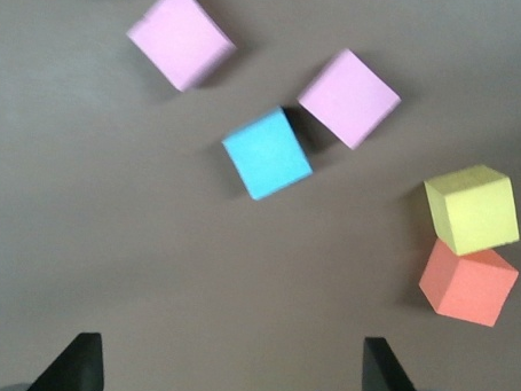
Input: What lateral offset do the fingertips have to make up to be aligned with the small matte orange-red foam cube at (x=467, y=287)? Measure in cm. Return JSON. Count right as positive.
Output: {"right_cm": 20.8}
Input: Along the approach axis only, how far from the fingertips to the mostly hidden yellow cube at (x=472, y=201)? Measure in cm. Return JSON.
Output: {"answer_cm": 24.0}
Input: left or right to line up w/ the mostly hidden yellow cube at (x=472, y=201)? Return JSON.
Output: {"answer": "right"}
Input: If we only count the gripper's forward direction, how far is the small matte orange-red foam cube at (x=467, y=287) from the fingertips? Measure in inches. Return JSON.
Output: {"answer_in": 10.1}
